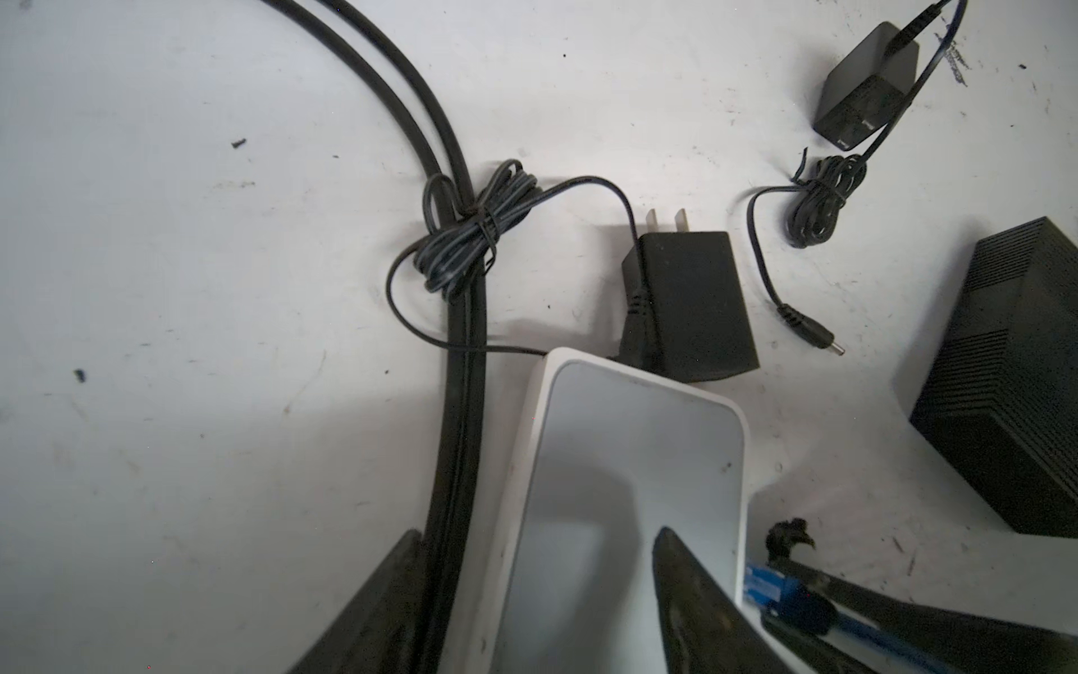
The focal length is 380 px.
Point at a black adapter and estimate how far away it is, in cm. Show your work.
Location: (686, 338)
Edge pixels: (629, 306), (745, 306)
Apparent size = 745 - 629 = 116 px
Actual size ≈ 4.2 cm
Distance from the camera = focal length · actual size / apparent size = 380 · 4.2 / 116 = 13.8 cm
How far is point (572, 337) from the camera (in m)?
0.14
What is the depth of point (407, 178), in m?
0.15
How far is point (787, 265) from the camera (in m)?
0.18
